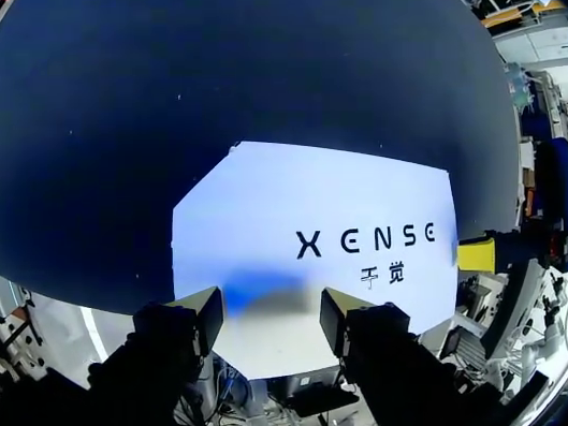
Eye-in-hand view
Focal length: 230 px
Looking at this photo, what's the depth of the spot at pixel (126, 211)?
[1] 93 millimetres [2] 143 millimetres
2
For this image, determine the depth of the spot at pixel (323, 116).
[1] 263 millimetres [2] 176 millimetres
2
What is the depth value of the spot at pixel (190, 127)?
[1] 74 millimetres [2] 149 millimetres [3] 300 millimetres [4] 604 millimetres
2
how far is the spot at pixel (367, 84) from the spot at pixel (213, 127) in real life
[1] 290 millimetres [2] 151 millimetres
2
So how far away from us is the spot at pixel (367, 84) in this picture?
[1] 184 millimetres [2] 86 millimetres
1
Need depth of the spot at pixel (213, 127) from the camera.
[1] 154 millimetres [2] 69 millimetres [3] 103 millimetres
1
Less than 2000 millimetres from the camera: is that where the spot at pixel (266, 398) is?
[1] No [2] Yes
2
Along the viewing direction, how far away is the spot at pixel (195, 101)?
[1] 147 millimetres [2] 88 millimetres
1
